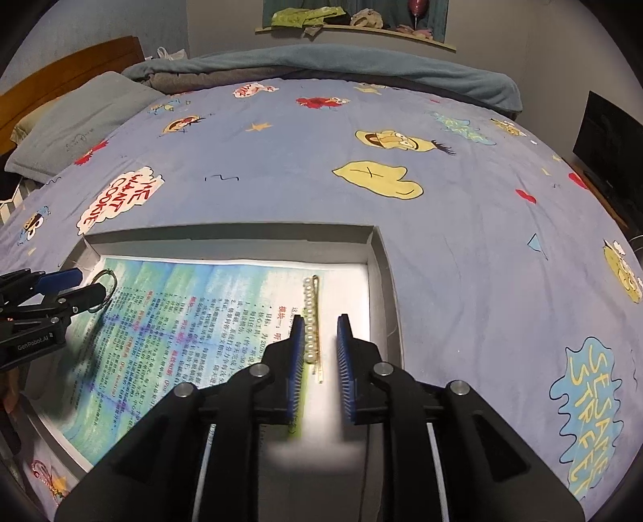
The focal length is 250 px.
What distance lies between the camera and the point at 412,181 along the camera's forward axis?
0.253 metres

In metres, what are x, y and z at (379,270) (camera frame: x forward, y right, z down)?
(0.139, 0.035, 0.004)

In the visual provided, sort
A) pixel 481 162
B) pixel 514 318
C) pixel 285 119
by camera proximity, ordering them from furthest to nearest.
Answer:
1. pixel 285 119
2. pixel 481 162
3. pixel 514 318

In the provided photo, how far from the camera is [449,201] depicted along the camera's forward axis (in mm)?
230

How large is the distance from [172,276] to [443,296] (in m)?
0.203

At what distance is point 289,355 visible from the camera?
89 mm

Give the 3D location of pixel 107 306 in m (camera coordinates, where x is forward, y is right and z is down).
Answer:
(0.154, -0.183, 0.037)

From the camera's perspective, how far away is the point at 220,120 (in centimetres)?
44.4

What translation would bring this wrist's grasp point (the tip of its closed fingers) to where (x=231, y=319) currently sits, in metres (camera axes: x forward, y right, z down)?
(0.018, -0.056, -0.001)

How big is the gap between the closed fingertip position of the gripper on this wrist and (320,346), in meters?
0.012

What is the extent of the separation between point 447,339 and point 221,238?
0.165 metres

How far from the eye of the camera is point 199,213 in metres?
0.225

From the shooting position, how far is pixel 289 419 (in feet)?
0.211

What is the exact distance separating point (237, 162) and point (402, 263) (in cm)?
24.8

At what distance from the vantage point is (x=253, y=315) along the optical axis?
149mm

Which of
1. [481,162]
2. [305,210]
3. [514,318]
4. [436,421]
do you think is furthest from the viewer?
[481,162]

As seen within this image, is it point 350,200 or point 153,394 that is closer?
point 153,394

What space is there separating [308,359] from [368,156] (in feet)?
0.860

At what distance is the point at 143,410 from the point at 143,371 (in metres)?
0.028

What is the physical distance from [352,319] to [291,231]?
0.067 metres

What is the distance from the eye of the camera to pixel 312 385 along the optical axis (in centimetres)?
12.0

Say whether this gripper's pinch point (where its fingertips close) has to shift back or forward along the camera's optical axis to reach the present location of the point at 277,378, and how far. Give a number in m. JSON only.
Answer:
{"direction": "back", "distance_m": 0.052}

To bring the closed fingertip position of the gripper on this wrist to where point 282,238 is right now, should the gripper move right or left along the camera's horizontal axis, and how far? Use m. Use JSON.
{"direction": "left", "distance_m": 0.025}

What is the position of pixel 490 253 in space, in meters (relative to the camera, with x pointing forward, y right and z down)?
(0.180, 0.152, -0.009)

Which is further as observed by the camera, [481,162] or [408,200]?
[481,162]

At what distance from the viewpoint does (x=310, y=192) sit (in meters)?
0.239

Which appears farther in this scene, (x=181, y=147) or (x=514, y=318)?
(x=181, y=147)
